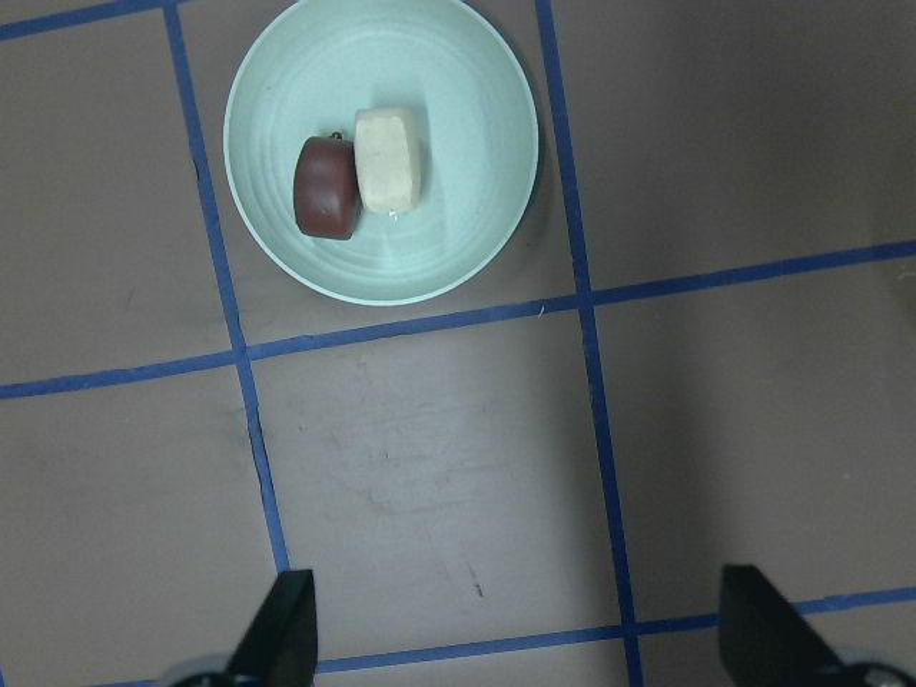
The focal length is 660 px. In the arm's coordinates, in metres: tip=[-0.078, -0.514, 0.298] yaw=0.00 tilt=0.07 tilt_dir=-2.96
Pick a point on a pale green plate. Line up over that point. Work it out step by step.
Pale green plate: pixel (332, 57)
Where the gripper would land: (507, 377)
Offset right in the picture ≈ -0.112 m
Offset up in the picture ≈ 0.213 m
Picture right, in the arm's axes = (cos(yaw), sin(yaw)) = (cos(0.00), sin(0.00)) = (1.000, 0.000)
Picture up, in the arm's axes = (-sin(yaw), cos(yaw)) = (0.000, 1.000)
Move = offset right × picture right + offset up × picture up = -0.112 × (1.000, 0.000) + 0.213 × (0.000, 1.000) = (-0.112, 0.213) m
Goal = tip + move = (-0.078, -0.514) + (-0.112, 0.213) = (-0.190, -0.301) m
Length of the move = √((-0.112)² + 0.213²) = 0.241 m
Lined up before the move (within 0.02 m)? 0.241 ≥ 0.02, so no
